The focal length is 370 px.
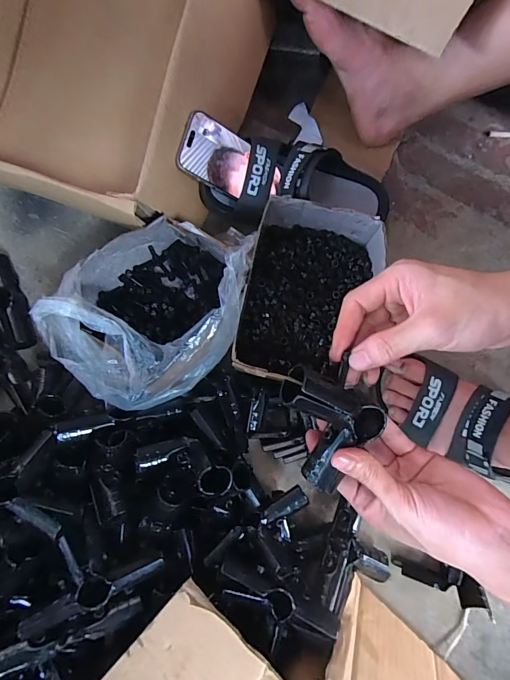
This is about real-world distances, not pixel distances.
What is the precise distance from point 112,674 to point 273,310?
39.0 cm

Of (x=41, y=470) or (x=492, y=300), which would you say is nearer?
(x=492, y=300)

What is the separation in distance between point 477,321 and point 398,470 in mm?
141

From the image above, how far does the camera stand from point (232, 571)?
0.36m

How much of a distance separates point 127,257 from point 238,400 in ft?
0.76

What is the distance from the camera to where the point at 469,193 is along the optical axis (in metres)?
0.54

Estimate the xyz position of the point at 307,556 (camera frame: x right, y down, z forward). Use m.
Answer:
(0.061, 0.251, 0.426)

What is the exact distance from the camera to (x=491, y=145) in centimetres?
55.4

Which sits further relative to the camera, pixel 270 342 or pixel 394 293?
pixel 270 342

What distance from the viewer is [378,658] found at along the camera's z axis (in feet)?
1.17

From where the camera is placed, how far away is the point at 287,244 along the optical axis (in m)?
0.47

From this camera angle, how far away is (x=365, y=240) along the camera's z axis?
0.47 m

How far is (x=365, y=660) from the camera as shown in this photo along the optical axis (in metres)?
0.35

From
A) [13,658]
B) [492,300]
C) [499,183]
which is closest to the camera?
[492,300]

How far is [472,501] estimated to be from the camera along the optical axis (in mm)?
266

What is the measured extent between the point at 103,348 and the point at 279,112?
1.445 ft

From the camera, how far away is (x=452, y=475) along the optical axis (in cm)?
28.4

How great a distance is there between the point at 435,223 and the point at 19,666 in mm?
689

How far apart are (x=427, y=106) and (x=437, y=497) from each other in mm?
467

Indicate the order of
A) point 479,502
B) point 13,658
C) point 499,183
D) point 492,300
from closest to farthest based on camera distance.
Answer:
point 492,300 < point 479,502 < point 13,658 < point 499,183

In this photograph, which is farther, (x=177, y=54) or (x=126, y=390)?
(x=177, y=54)

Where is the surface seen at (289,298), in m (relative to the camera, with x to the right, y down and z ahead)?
(0.044, -0.053, 0.465)

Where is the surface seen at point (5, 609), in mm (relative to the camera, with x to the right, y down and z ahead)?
(-238, 257, 351)
